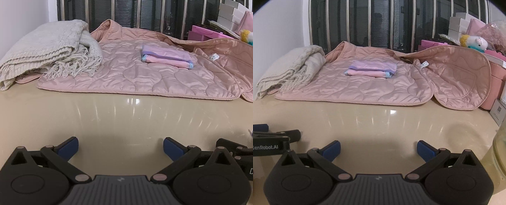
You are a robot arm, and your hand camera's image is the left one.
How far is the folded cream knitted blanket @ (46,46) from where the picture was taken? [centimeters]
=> approx. 27.1 centimeters
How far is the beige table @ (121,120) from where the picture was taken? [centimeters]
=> approx. 18.8 centimeters
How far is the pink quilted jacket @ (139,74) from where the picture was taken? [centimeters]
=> approx. 29.0 centimeters
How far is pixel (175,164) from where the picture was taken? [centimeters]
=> approx. 7.0 centimeters
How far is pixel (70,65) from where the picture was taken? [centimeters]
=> approx. 28.4 centimeters
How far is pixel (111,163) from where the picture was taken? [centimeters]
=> approx. 13.4 centimeters
